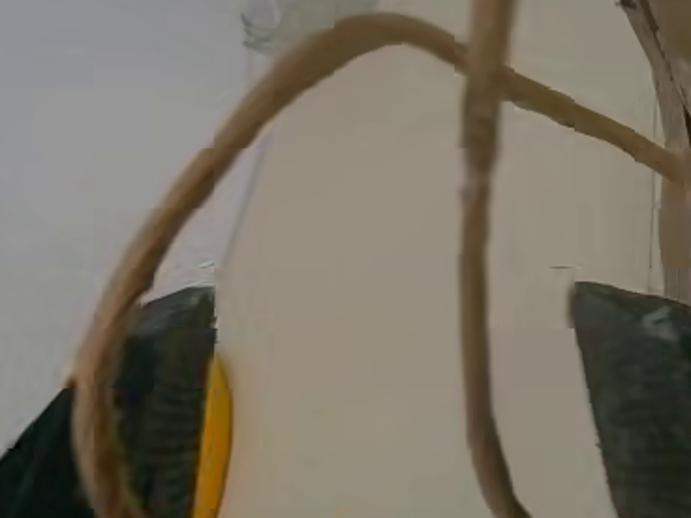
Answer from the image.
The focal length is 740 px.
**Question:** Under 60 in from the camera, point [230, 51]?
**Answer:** yep

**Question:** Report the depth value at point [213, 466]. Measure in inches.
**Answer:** around 19.8 in

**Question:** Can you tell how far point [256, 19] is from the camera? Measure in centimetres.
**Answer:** around 80.7 cm

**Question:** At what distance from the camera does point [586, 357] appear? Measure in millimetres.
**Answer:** around 103 mm

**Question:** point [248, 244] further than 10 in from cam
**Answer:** yep

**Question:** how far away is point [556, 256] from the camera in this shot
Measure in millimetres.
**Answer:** around 326 mm

